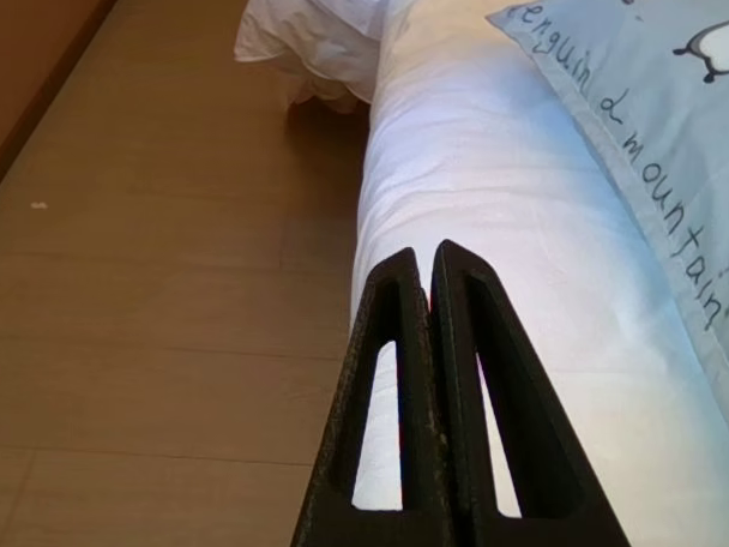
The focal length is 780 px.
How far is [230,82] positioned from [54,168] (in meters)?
0.495

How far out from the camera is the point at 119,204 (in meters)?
1.486

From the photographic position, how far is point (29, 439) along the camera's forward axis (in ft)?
3.527

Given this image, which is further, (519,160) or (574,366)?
(519,160)

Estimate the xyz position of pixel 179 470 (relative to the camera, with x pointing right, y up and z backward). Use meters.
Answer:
(-0.253, -0.271, -1.055)

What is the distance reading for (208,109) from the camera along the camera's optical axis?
1765mm

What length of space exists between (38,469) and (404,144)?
71.4 centimetres

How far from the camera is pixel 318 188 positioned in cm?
155.9

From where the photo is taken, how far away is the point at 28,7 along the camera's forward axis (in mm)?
1622

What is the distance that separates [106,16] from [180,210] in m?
0.887

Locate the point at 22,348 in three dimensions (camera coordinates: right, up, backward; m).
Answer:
(-0.531, -0.117, -1.199)

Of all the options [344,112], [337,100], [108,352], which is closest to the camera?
[108,352]

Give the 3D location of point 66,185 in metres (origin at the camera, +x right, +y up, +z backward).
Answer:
(-0.579, 0.170, -1.520)

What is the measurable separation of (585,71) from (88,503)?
817mm

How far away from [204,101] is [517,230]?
138.2cm

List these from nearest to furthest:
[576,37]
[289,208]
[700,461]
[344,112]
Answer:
[700,461] → [576,37] → [289,208] → [344,112]

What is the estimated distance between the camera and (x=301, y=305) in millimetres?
1309

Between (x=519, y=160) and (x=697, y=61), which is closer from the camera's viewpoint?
(x=697, y=61)

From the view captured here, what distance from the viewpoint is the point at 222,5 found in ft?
7.176

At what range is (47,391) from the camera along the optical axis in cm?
113.9

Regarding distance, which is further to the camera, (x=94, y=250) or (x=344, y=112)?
(x=344, y=112)

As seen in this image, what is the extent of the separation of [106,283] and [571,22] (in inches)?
37.64

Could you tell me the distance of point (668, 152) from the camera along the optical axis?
18.48 inches
